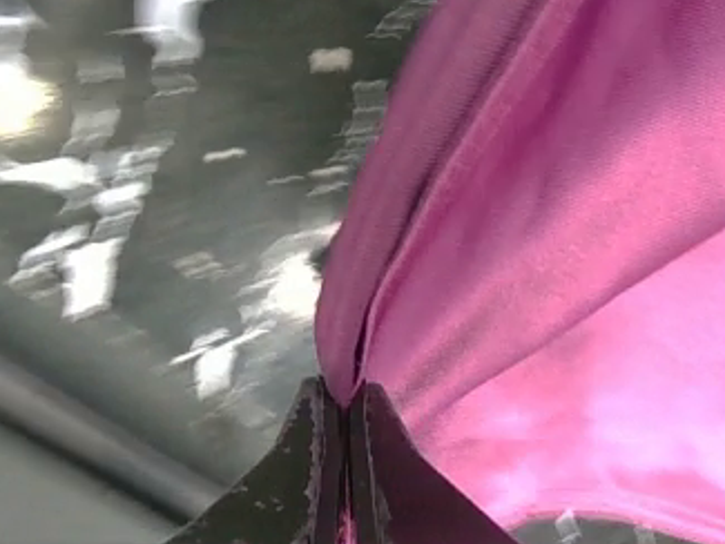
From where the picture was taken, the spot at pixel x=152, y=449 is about 8.7 inches away.
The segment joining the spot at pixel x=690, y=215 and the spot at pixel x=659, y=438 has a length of 2.1 inches.
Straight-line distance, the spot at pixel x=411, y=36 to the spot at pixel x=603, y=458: 3.6 inches.
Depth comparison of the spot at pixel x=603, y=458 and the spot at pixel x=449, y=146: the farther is the spot at pixel x=603, y=458.
